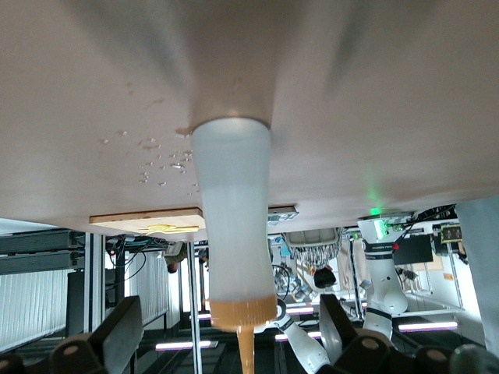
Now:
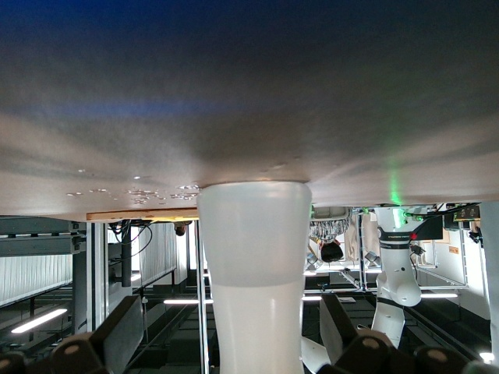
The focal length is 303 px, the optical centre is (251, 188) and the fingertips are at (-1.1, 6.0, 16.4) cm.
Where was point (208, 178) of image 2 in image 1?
[196, 111]
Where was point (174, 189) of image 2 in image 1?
[172, 138]
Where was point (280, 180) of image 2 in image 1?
[248, 117]
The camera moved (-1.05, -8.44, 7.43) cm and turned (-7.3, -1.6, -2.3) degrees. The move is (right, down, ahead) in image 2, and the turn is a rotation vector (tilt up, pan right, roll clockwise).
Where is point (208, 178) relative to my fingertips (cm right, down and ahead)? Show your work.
Match in image 1: (196, 111)
Lens distortion: small
With the camera's turn undone = (196, 111) rotated by (7.3, 1.6, 2.3) degrees = (207, 67)
Shift in y = 67 - 178 = -111 px
Pixels from centre = 67 - 188 = -121 px
Depth = (focal length * move down - pixels from centre * move ahead) / shift = (303 * (-8.44) - (-121) * 7.43) / (-111) = (-2557.32 - (-899.03)) / (-111) = -1658.29 / (-111) = 14.9 cm
Right of the camera = (x - centre x) * depth / focal length = (208 - 251) * 14.9 / 303 = -2.1 cm
Down from the camera = (y - centre y) * depth / focal length = (178 - 188) * 14.9 / 303 = -0.5 cm
Offset = (right, down, depth) - fingertips = (-2.1, -0.5, 14.9) - (-1.1, 6.0, 16.4) = (-1.0, -6.5, -1.5) cm
Between the fingers? no
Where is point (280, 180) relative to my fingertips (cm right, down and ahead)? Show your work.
Match in image 1: (248, 117)
Lens distortion: small
With the camera's turn undone = (248, 117) rotated by (7.3, 1.6, 2.3) degrees = (260, 75)
Shift in y = 75 - 180 = -105 px
Pixels from centre = 75 - 188 = -113 px
Depth = (focal length * move down - pixels from centre * move ahead) / shift = (303 * (-8.44) - (-113) * 7.43) / (-105) = (-2557.32 - (-839.59)) / (-105) = -1717.73 / (-105) = 16.4 cm
Right of the camera = (x - centre x) * depth / focal length = (280 - 251) * 16.4 / 303 = 1.6 cm
Down from the camera = (y - centre y) * depth / focal length = (180 - 188) * 16.4 / 303 = -0.4 cm
Offset = (right, down, depth) - fingertips = (1.6, -0.4, 16.4) - (-1.1, 6.0, 16.4) = (2.7, -6.4, 0.0) cm
Between the fingers? no
